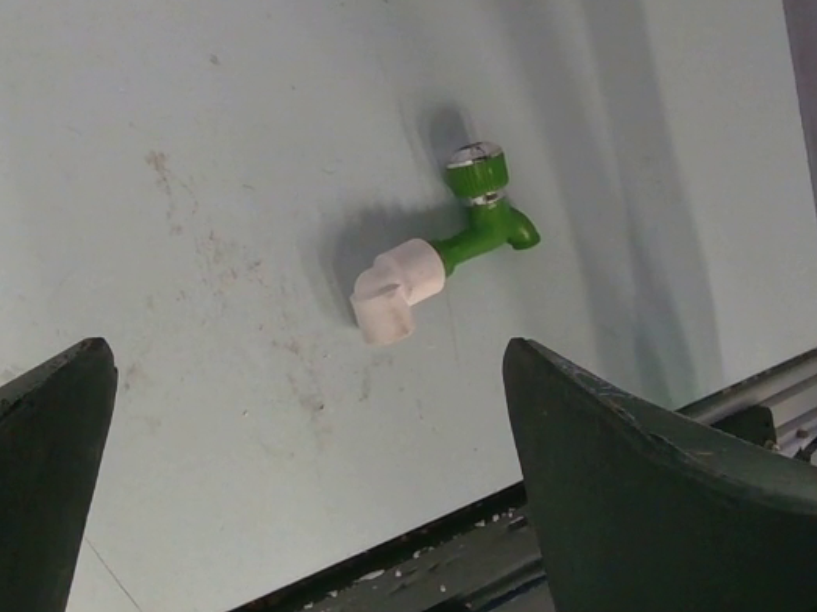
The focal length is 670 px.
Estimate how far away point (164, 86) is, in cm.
38.7
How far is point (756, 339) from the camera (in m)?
0.597
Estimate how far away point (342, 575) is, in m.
0.427
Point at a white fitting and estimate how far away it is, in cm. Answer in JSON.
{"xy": [403, 280], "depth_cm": 40.8}
